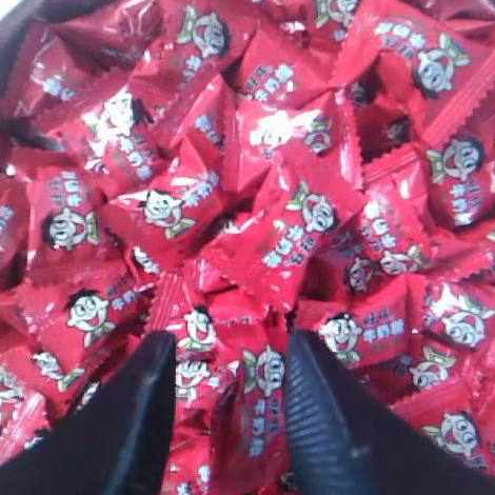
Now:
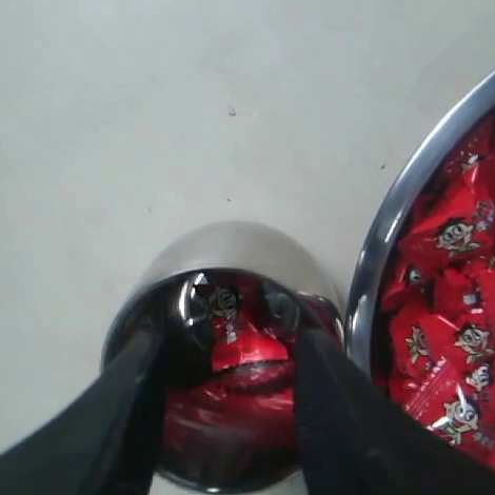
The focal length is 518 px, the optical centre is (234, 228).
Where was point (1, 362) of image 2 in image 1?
out of view
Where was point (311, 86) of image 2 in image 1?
out of view
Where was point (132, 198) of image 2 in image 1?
out of view
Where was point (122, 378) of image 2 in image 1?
on the gripper
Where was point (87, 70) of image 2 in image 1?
out of view
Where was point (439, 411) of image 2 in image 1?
hidden
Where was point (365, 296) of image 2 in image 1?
out of view
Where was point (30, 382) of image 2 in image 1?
out of view
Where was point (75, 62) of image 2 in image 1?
out of view
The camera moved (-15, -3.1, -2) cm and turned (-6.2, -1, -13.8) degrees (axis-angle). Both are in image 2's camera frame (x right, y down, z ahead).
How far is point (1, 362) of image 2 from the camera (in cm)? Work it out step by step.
Same point in image 1: out of view, so can't triangulate
Depth by eye ~ 23.6 cm
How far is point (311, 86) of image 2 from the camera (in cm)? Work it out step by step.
Same point in image 1: out of view, so can't triangulate
Depth by eye ~ 20.3 cm
